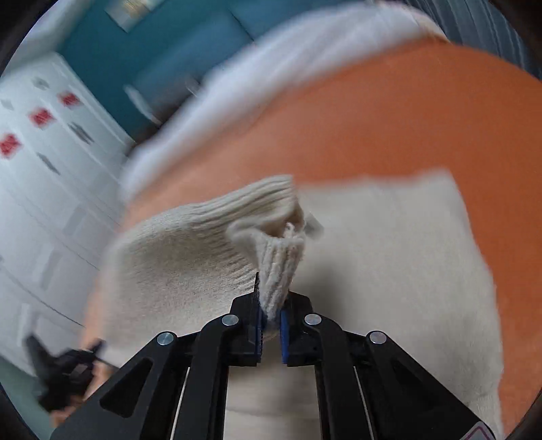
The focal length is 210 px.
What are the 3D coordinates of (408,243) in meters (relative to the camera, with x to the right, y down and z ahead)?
(0.100, 0.012, 0.132)

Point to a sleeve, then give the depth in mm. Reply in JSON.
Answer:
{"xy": [278, 271], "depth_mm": 94}

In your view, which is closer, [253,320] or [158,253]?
[253,320]

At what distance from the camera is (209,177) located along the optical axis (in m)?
0.444

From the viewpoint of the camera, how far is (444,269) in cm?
10.5

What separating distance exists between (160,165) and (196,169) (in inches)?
8.86

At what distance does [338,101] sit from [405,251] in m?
0.380

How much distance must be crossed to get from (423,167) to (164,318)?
30.0 centimetres

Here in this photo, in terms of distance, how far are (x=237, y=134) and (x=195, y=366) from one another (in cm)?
56.9

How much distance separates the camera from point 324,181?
24.9 cm

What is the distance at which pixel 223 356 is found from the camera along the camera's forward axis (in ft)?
0.199

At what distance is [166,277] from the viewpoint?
0.144 metres

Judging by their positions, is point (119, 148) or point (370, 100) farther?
point (119, 148)

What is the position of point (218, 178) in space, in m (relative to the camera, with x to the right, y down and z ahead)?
(-0.112, -0.099, 0.413)

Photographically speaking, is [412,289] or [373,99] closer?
[412,289]

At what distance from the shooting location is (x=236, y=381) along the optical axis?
0.139m

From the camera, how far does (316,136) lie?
0.323 metres

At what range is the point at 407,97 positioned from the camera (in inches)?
10.78
